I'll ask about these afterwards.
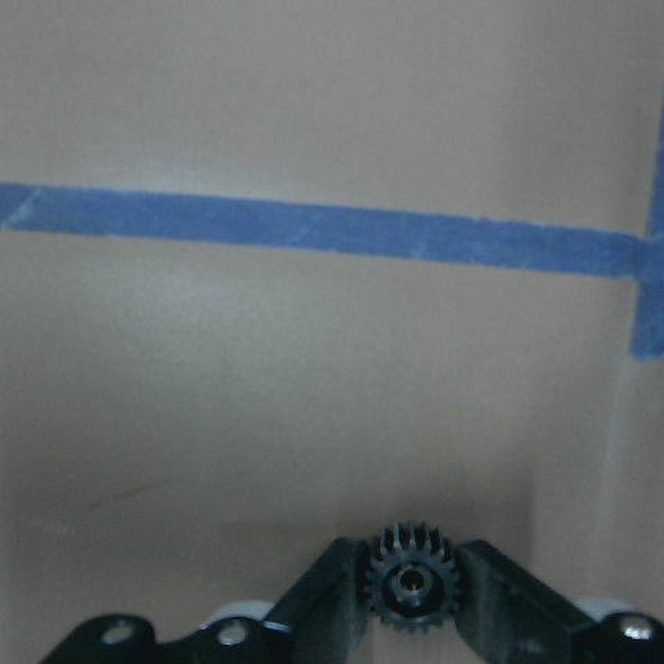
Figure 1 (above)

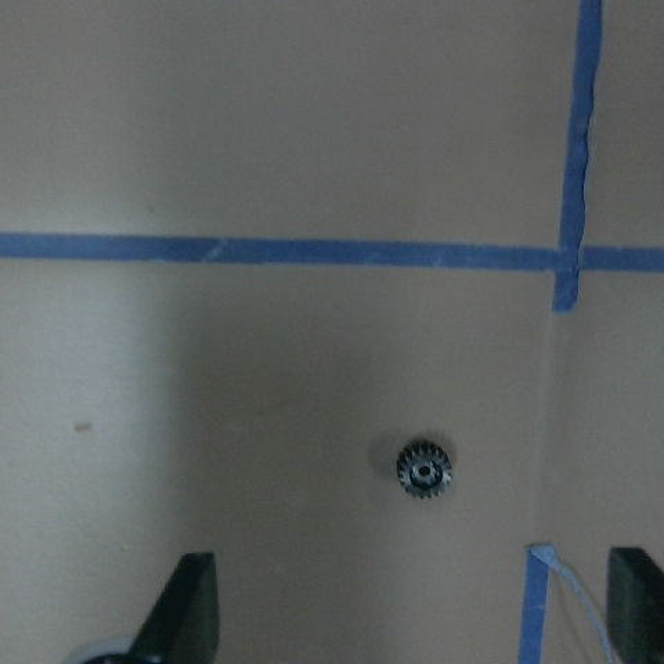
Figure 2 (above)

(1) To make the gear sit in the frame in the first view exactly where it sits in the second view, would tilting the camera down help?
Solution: Yes
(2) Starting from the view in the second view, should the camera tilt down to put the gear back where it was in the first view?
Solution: No
